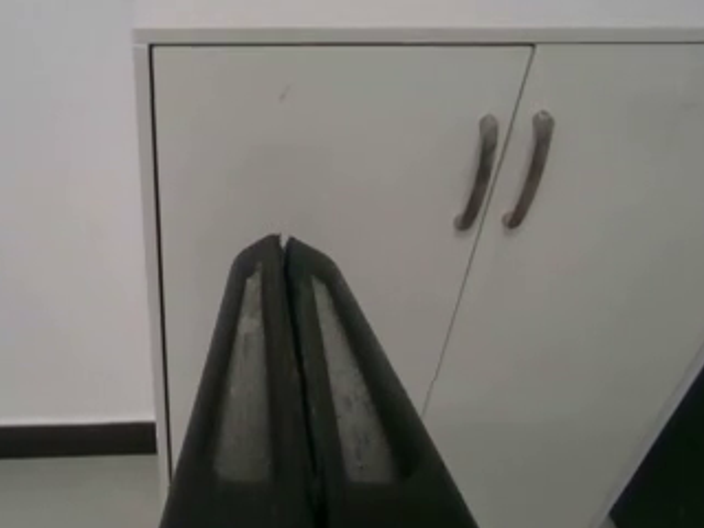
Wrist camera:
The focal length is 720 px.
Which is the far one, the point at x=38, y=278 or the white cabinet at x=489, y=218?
The point at x=38, y=278

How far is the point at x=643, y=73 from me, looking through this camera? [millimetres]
Roughly 538mm

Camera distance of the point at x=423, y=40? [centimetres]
Roughly 48.1cm

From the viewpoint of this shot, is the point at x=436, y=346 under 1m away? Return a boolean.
True

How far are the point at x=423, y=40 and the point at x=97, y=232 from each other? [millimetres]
Roughly 515mm

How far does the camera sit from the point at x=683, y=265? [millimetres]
Roughly 665mm

